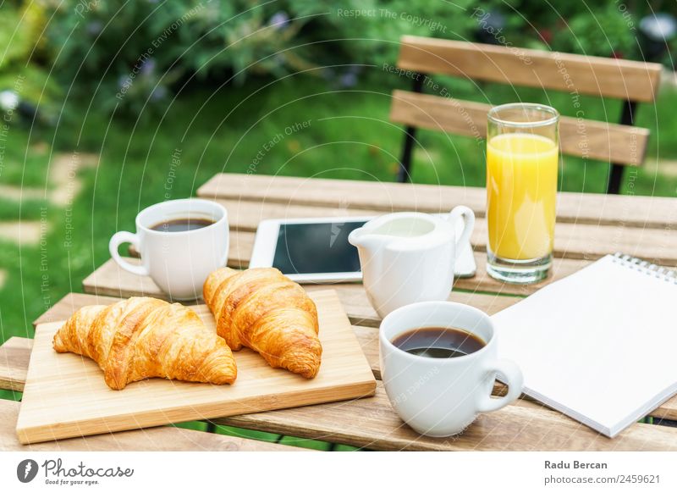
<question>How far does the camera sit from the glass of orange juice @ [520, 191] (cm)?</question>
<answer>97.0 cm</answer>
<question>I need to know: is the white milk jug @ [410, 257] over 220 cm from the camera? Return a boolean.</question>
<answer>false</answer>
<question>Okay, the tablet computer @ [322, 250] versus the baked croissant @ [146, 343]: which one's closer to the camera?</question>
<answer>the baked croissant</answer>
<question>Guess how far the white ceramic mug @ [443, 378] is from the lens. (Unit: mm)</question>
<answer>781 mm</answer>
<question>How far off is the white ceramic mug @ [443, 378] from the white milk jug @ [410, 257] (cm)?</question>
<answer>14.7 cm</answer>
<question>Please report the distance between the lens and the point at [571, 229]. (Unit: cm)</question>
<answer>108.6 cm</answer>
